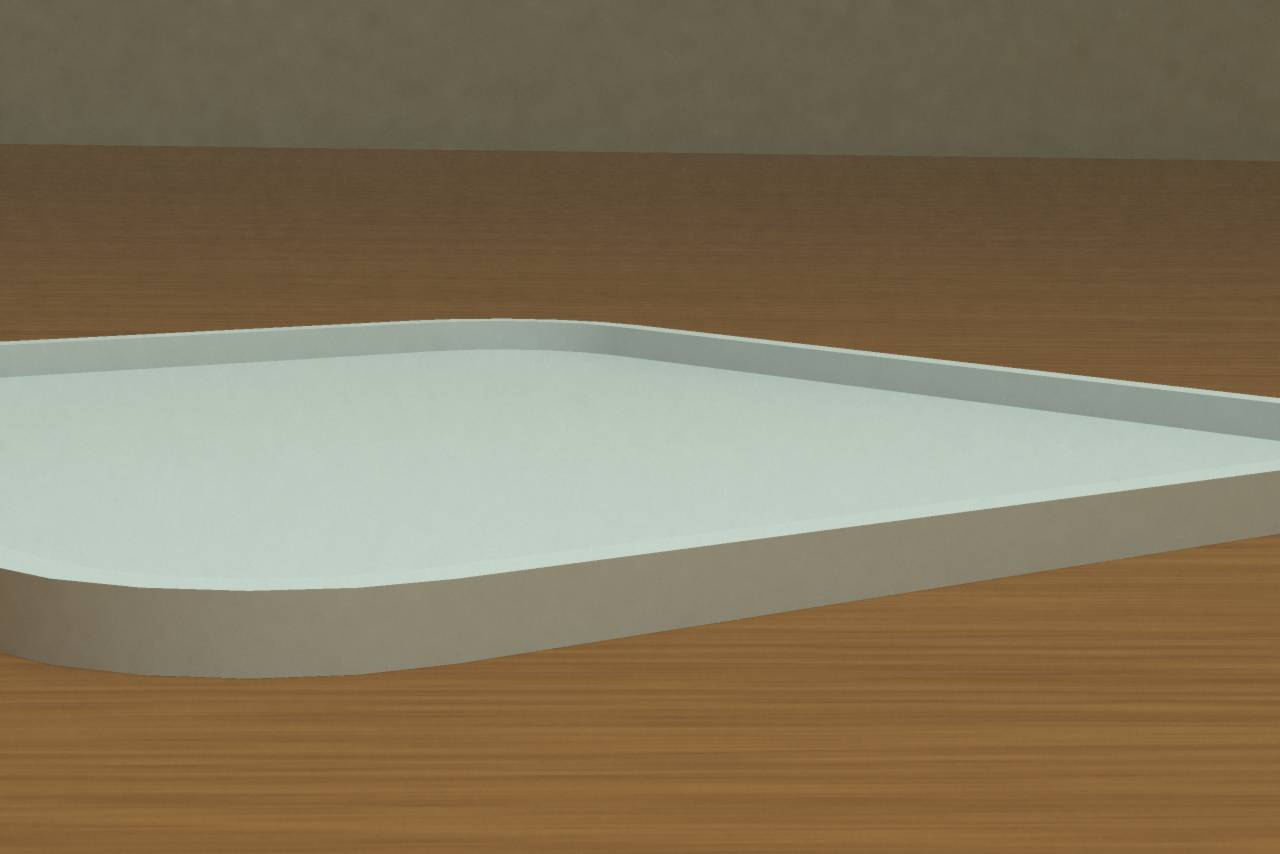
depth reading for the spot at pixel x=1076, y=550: 0.397 meters
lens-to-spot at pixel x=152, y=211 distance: 1.618 meters
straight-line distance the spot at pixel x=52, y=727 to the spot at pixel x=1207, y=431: 0.319 meters
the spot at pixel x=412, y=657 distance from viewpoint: 0.318 meters
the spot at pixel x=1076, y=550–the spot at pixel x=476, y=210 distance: 1.330 meters
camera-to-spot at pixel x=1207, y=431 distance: 0.544 meters
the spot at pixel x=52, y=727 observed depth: 0.286 meters
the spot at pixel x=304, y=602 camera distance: 0.312 meters
